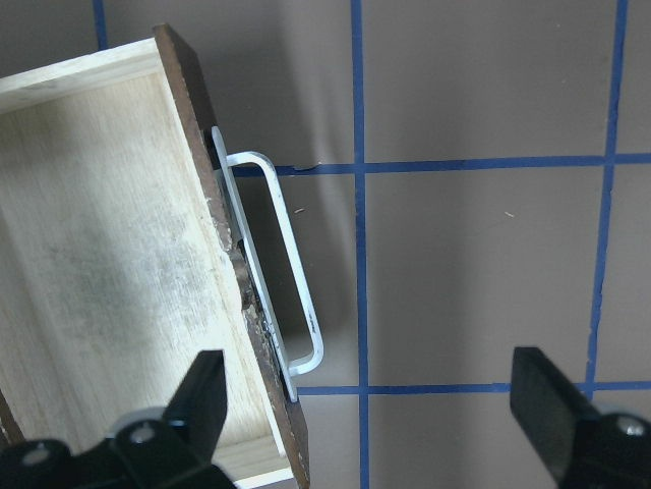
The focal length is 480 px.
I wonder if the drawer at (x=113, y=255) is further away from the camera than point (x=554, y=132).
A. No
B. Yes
A. No
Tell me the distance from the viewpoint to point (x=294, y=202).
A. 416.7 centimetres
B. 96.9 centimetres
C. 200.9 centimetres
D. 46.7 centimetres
D. 46.7 centimetres
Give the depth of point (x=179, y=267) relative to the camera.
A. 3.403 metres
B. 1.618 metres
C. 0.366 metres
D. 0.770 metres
C. 0.366 metres
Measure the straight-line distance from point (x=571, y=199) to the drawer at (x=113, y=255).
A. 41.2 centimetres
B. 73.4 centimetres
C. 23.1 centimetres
A. 41.2 centimetres
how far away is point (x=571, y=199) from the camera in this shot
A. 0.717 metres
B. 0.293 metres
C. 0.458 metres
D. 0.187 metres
C. 0.458 metres
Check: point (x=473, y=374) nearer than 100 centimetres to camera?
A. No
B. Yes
B. Yes
